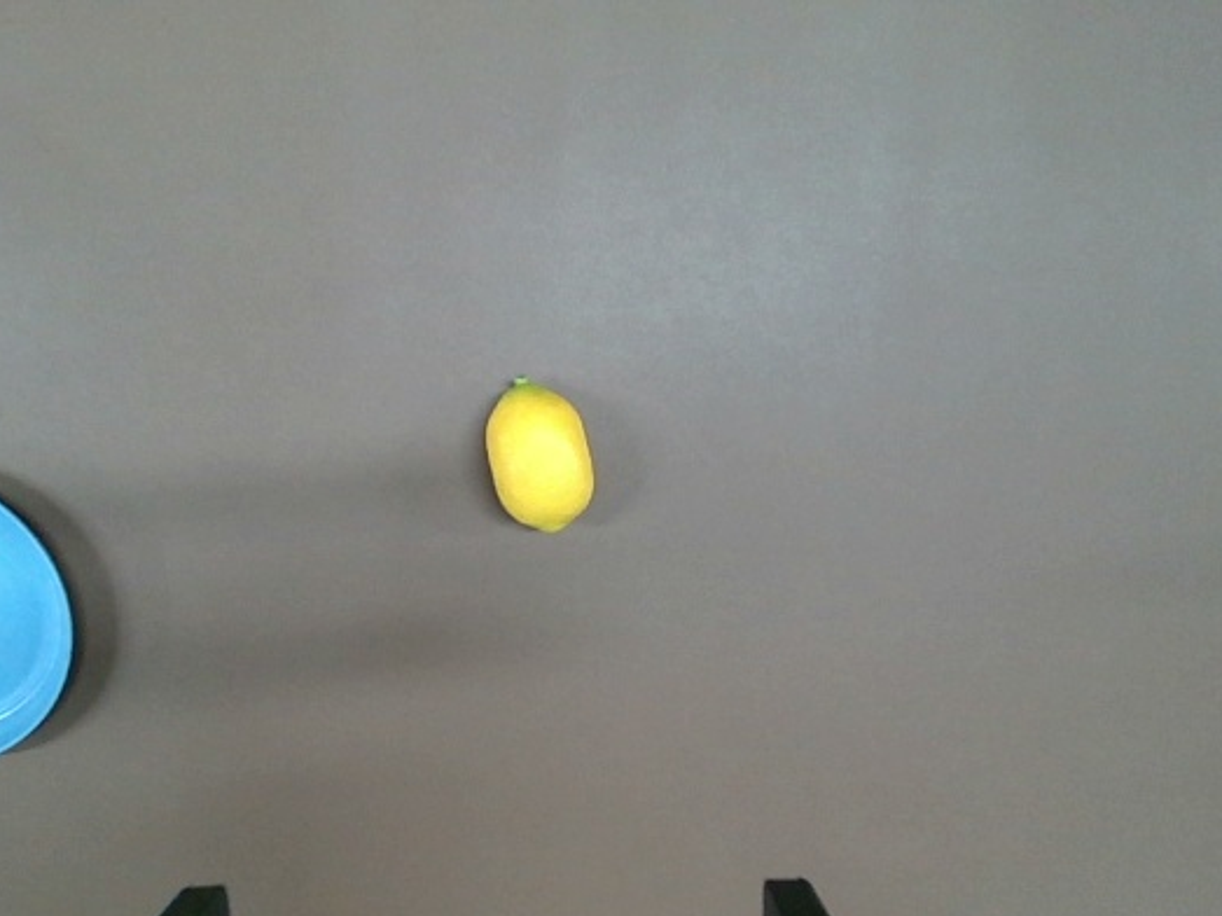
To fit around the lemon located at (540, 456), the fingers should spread 6 centimetres.
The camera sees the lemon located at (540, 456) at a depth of 52 centimetres.
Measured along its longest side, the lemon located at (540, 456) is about 9 centimetres.
